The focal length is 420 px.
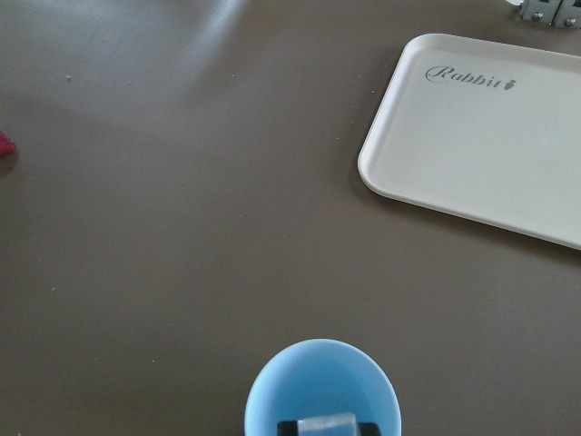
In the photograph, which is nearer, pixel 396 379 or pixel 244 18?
pixel 396 379

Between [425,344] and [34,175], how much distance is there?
15.61 inches

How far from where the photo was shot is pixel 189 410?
0.291 m

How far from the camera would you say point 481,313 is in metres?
0.308

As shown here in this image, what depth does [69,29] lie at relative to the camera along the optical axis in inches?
21.60

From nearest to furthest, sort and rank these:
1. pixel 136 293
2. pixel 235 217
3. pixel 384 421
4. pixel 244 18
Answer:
pixel 384 421, pixel 136 293, pixel 235 217, pixel 244 18

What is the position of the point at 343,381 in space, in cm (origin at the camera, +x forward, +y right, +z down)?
(24.1, 3.0, 9.5)

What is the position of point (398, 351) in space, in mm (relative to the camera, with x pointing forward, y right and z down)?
(300, 76, 97)

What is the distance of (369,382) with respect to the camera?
0.735 feet

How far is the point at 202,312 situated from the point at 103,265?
0.101 metres

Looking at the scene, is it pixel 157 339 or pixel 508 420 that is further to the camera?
pixel 157 339

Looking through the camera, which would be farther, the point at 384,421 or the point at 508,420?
the point at 508,420

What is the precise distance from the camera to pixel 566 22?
1.477ft

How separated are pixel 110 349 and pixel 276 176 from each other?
199mm

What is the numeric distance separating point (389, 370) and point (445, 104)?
0.869 feet

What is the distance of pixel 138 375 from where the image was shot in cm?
30.7

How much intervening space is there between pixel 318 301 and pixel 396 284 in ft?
0.203

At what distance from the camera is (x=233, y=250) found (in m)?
0.354

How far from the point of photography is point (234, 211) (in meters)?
0.375

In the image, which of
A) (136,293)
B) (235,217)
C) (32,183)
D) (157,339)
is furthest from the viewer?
(32,183)

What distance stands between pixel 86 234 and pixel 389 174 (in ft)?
0.911

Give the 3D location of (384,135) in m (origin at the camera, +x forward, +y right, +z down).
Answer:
(0.403, 0.089, -0.078)

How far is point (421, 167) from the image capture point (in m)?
0.381
